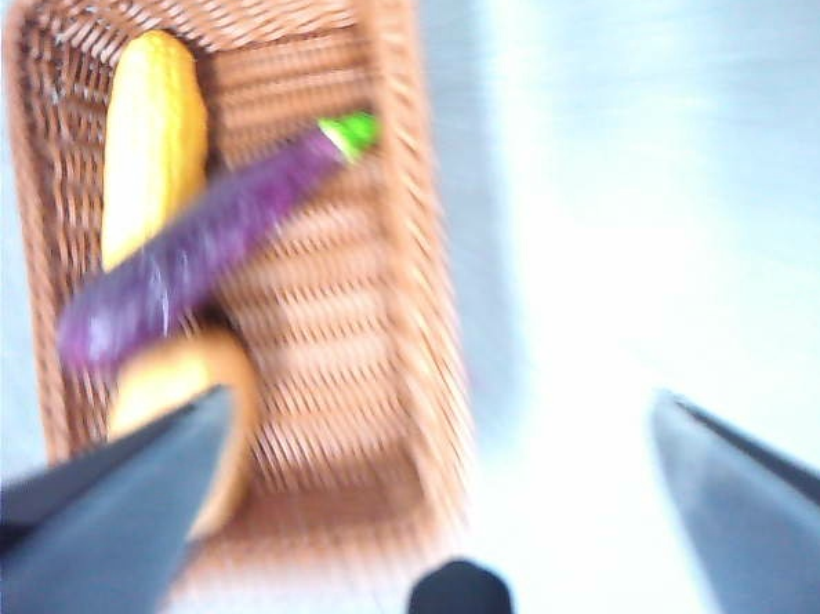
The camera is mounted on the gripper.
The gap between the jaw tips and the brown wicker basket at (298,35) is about 24 cm.
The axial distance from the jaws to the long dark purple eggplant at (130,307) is 11 cm.
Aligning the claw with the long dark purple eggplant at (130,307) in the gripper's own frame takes 13 cm left and 3 cm down.
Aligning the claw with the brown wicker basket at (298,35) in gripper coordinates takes 8 cm left and 7 cm up.
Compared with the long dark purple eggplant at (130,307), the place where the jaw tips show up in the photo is lower.
